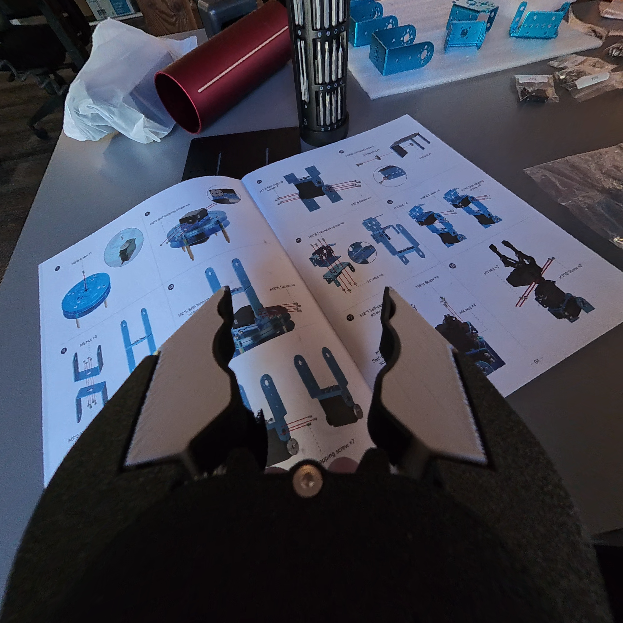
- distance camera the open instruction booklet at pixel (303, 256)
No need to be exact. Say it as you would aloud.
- two hundred twenty-two millimetres
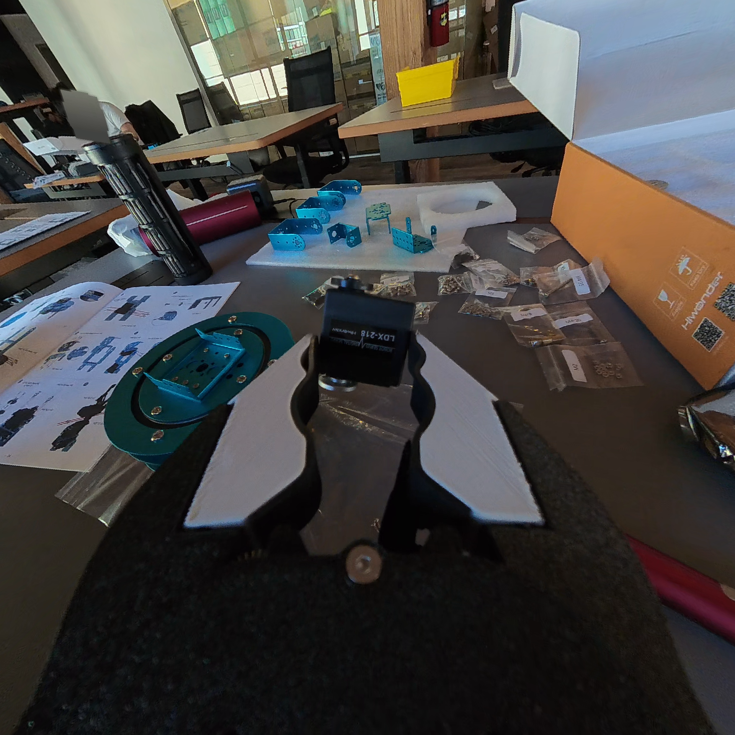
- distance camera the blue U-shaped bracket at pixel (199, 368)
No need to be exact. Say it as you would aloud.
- one hundred ninety-six millimetres
